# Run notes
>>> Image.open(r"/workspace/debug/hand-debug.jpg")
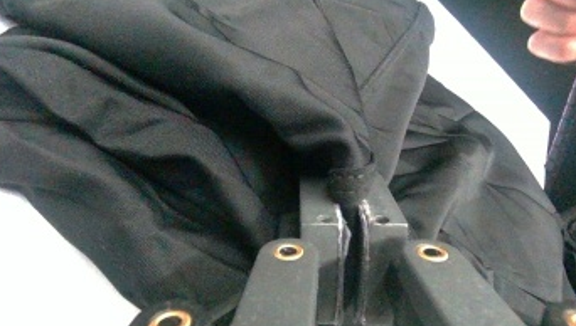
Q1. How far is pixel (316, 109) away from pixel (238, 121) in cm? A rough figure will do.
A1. Approx. 2 centimeters.

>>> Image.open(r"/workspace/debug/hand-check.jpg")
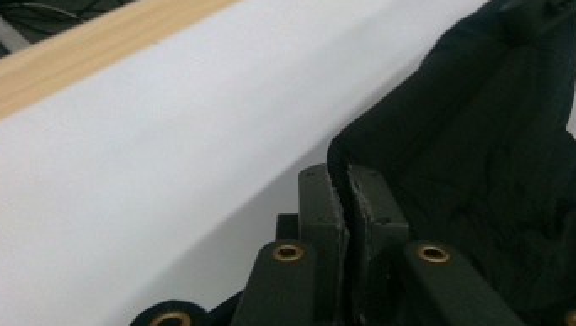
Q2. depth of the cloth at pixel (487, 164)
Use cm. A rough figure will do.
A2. Approx. 21 centimeters.

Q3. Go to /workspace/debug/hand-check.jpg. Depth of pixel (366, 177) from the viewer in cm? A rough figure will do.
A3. Approx. 11 centimeters.

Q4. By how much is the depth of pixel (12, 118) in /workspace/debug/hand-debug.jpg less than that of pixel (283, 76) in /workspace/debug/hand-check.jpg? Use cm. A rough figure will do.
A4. 22 centimeters.

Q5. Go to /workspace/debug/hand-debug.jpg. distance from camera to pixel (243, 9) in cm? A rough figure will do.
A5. Approx. 14 centimeters.

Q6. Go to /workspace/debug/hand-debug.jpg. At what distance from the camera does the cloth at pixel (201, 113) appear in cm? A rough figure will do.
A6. Approx. 10 centimeters.

